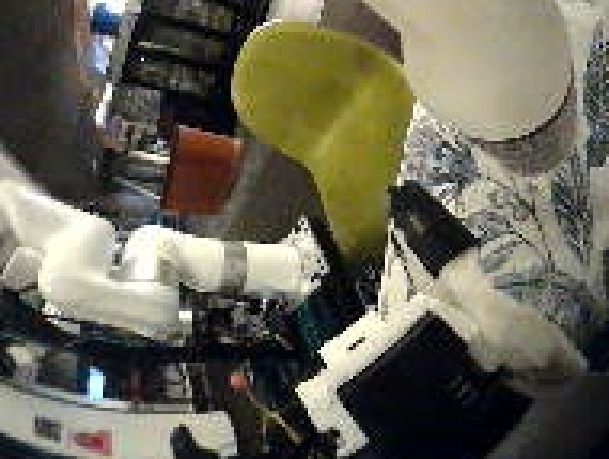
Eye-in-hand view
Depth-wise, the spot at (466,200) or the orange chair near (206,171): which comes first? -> The spot at (466,200).
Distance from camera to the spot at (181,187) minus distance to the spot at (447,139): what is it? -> 236.1 centimetres.
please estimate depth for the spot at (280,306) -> 53.5 centimetres.
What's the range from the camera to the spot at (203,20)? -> 229.1 centimetres.
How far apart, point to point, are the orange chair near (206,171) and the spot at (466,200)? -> 280.9 centimetres.
